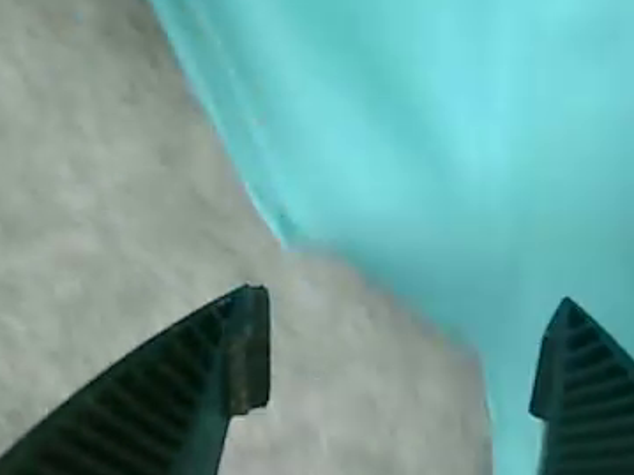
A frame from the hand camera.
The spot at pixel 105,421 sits 98 millimetres from the camera.
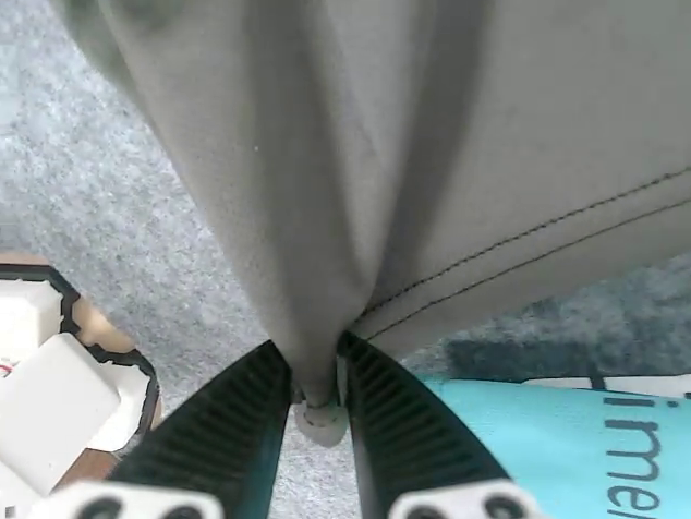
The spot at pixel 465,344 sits 182 millimetres from the camera.
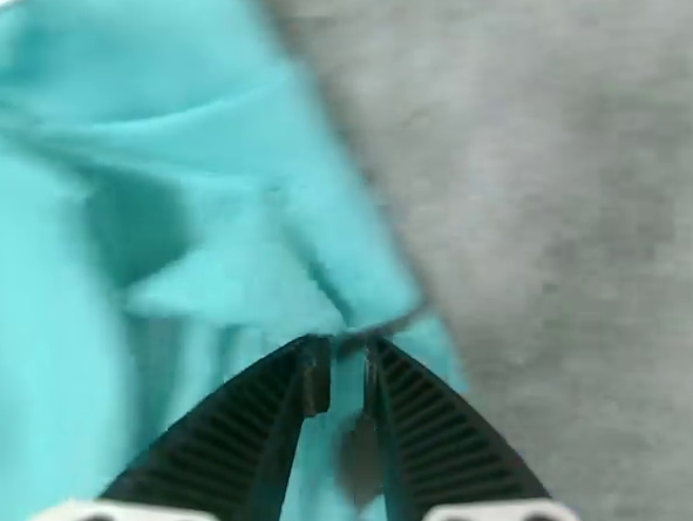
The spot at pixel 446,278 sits 132 millimetres from the camera.
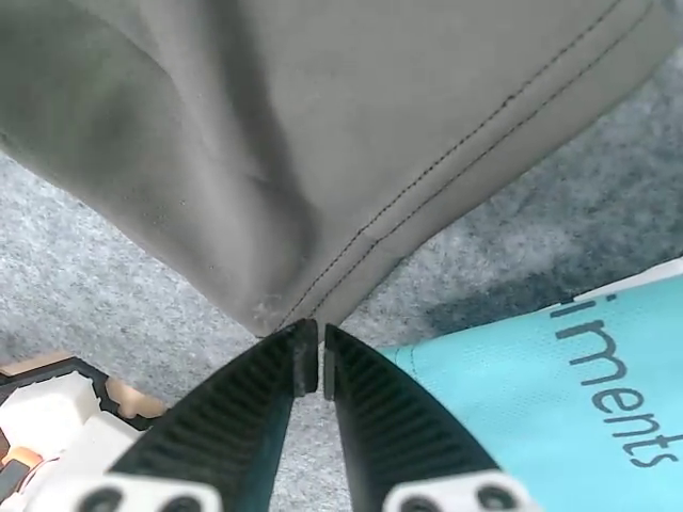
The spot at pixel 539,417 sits 149 millimetres from the camera.
